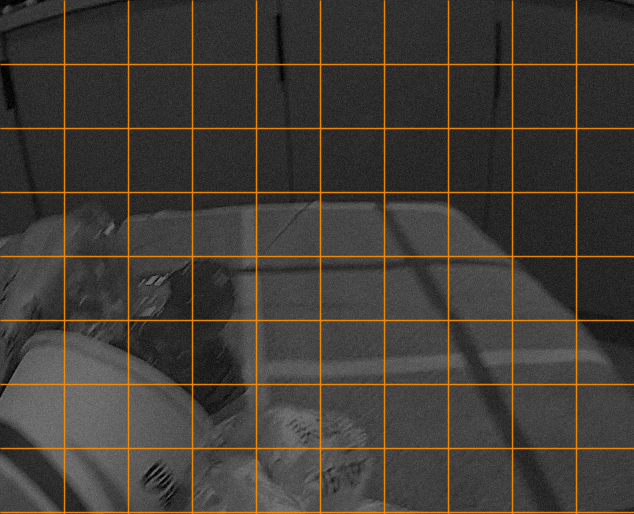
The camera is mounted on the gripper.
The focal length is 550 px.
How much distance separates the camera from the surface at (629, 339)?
Around 109.0 centimetres

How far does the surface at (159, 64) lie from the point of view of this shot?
Around 119.7 centimetres

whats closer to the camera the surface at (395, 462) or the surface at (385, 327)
The surface at (395, 462)

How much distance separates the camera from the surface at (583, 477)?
Around 18.8 centimetres

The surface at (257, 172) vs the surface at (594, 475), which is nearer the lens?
The surface at (594, 475)

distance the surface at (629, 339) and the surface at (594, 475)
Around 107.9 centimetres

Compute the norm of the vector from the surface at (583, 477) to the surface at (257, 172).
Around 111.1 centimetres

